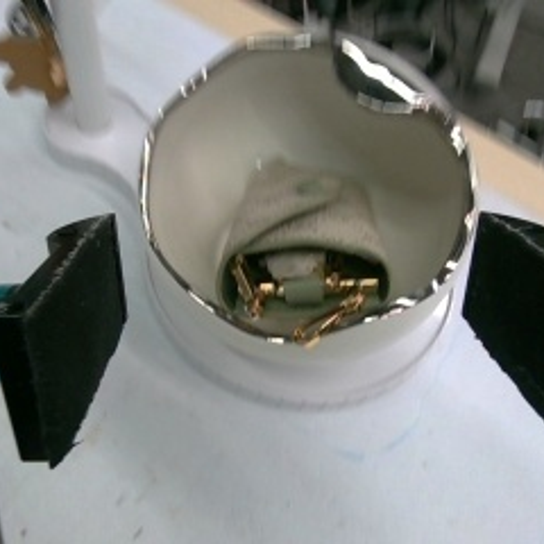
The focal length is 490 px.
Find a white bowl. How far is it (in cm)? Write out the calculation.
Pixel: (264, 107)
Endpoints: (309, 37), (309, 402)
Size in the image = 402 - 37 = 365 px
Actual size ≈ 15.5 cm
Depth = focal length * actual size / size in the image = 490 * 15.5 / 365 = 20.8 cm
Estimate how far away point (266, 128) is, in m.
0.224
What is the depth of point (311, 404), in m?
0.233
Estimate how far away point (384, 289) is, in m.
0.178
